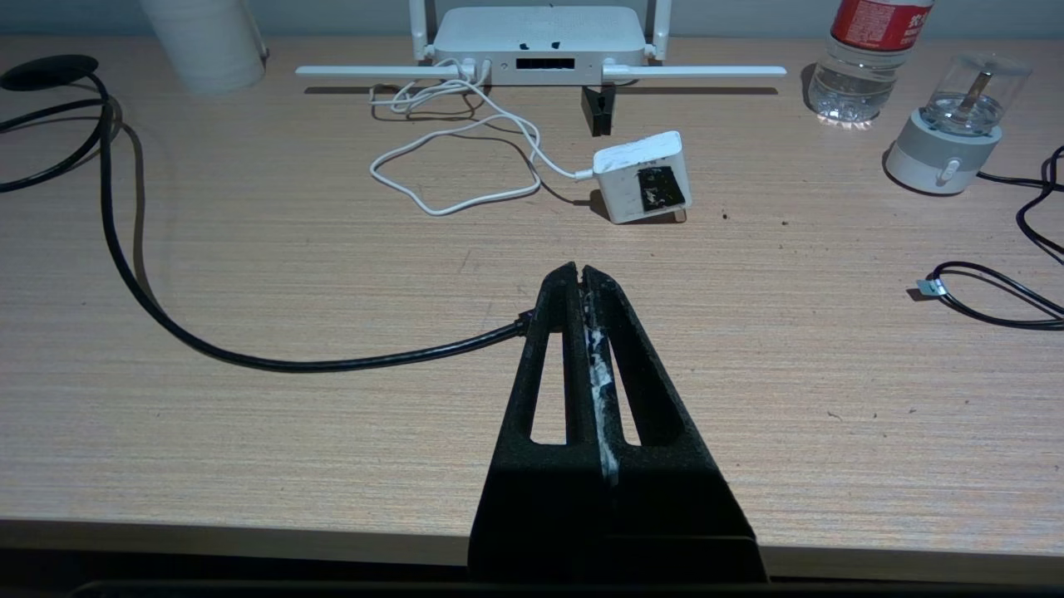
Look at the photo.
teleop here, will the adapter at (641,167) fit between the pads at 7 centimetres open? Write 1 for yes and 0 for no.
1
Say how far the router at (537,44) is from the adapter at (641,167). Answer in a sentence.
The vector from the router at (537,44) to the adapter at (641,167) has a length of 26.3 centimetres.
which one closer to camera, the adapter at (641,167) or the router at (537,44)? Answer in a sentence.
For the adapter at (641,167) versus the router at (537,44), closer to the camera is the adapter.
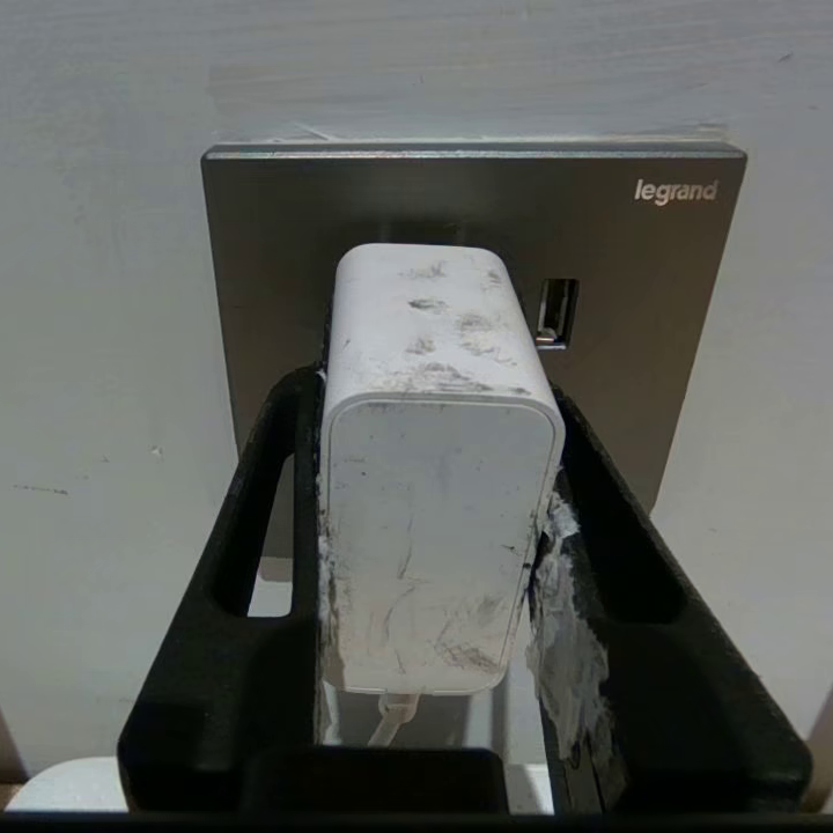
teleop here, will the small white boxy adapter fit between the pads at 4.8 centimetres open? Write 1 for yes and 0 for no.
1
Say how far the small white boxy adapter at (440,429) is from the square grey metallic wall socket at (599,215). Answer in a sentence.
The vector from the small white boxy adapter at (440,429) to the square grey metallic wall socket at (599,215) has a length of 5.1 centimetres.
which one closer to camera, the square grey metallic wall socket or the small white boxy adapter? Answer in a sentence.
For the square grey metallic wall socket versus the small white boxy adapter, closer to the camera is the small white boxy adapter.
